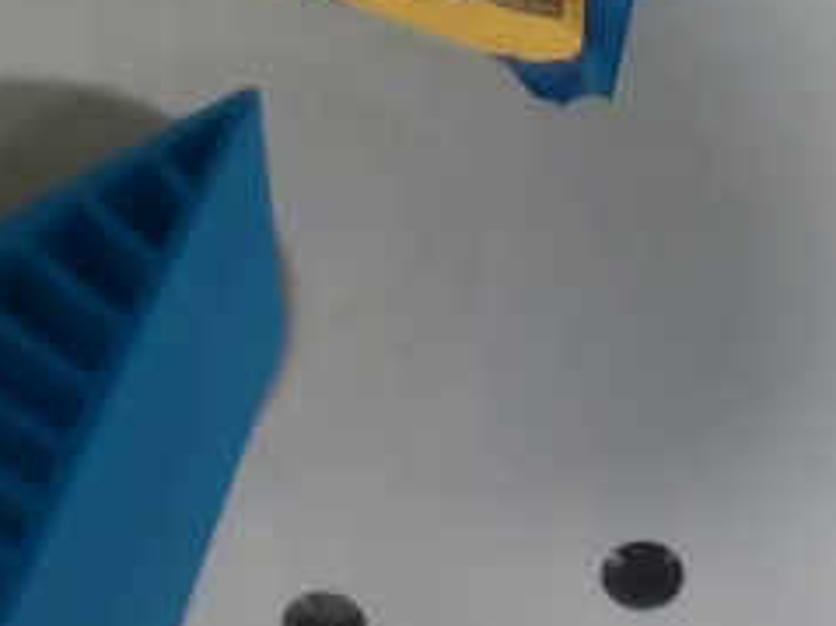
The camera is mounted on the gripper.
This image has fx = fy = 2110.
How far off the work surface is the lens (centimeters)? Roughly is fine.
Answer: It's 37 cm up.
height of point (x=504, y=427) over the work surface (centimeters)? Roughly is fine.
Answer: It's 0 cm up.
